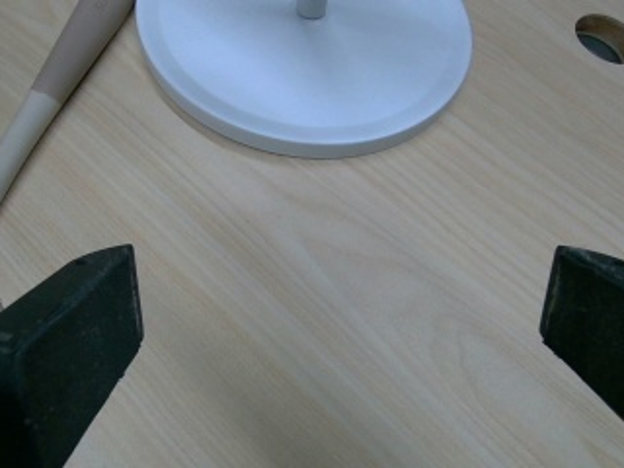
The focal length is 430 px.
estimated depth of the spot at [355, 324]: 8 inches
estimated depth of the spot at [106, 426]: 7 inches
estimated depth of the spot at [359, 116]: 9 inches
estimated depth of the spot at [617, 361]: 3 inches
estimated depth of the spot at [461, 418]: 7 inches
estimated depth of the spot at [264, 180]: 9 inches
